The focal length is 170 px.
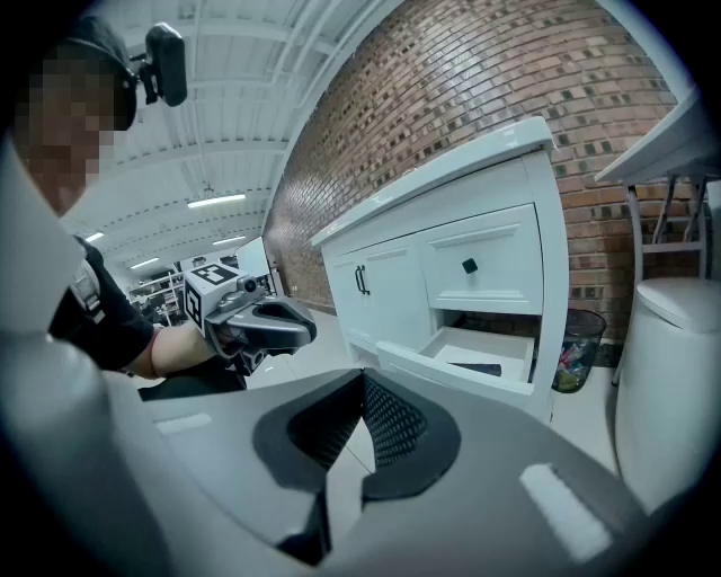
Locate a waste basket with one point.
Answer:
[577, 343]

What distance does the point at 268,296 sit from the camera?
0.24 metres

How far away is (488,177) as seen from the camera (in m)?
0.27

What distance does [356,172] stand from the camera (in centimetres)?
121.9

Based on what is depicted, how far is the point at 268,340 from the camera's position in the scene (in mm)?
172

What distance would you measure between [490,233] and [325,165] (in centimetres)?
183.5

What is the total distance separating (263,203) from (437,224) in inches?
189.83

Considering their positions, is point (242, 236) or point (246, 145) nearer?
point (246, 145)

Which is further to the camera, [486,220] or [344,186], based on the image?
[344,186]

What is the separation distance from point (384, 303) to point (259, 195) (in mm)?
4388

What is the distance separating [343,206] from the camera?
4.892 ft

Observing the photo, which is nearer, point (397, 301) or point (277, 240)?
point (397, 301)

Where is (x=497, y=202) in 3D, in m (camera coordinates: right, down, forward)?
(0.273, -0.171, 0.270)

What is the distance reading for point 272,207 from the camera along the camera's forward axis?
3.87 meters

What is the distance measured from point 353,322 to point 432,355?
1.666ft

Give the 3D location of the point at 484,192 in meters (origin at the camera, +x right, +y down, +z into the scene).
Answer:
(0.255, -0.197, 0.282)

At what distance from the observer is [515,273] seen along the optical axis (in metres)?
0.28

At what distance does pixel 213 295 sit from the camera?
0.540ft
